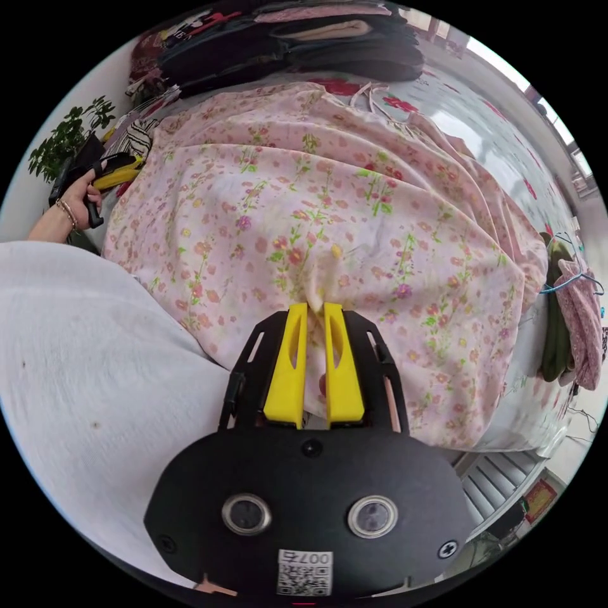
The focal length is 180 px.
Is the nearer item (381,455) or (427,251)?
(381,455)

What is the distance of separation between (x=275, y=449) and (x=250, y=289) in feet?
0.483

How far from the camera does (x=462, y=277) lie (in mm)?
138

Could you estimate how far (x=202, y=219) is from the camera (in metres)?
0.178

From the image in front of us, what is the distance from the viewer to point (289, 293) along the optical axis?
0.163 m

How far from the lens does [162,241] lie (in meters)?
0.182

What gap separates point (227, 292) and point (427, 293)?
0.201 meters

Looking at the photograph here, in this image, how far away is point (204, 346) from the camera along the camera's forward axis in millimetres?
175

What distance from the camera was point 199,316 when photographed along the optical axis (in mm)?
172

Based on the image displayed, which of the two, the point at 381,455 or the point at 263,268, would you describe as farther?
the point at 263,268

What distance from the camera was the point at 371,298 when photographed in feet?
0.504

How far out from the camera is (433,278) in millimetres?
143

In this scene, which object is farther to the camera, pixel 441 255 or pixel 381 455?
pixel 441 255

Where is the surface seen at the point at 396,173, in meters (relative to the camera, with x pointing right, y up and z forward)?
(0.110, 0.160, 0.156)

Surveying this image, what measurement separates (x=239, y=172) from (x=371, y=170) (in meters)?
0.157

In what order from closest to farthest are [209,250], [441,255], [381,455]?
[381,455], [441,255], [209,250]

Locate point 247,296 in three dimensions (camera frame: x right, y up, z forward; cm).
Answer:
(-5.6, 1.3, 17.0)

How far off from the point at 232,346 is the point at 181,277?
10.0 cm

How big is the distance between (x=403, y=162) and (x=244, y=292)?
0.805 feet

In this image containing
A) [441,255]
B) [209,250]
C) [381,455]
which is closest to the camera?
[381,455]

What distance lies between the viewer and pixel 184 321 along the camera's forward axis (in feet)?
0.583

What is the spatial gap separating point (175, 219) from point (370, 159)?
25.4 cm

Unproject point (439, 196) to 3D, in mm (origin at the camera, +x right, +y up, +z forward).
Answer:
(155, 129, 143)
